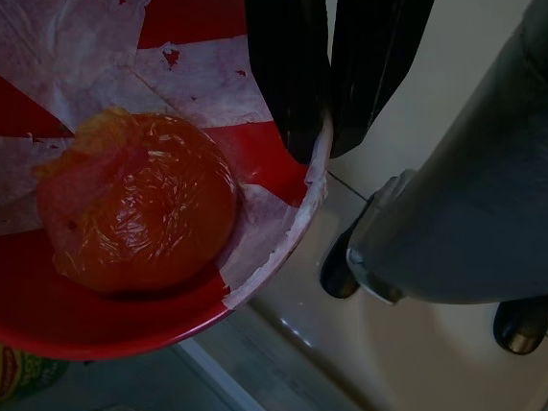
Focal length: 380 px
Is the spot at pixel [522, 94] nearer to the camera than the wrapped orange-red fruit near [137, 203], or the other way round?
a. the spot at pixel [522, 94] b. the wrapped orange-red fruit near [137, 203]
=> a
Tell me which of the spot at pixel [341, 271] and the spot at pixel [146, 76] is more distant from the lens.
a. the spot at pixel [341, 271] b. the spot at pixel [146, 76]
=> a
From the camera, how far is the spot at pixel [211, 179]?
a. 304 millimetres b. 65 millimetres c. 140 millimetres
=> c
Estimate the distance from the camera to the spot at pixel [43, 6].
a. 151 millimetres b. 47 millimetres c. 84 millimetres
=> a
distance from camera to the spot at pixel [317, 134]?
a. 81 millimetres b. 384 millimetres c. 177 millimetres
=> a
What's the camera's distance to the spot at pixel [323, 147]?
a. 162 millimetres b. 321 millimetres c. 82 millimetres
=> c
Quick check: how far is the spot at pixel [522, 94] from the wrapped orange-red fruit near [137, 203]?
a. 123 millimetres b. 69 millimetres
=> a
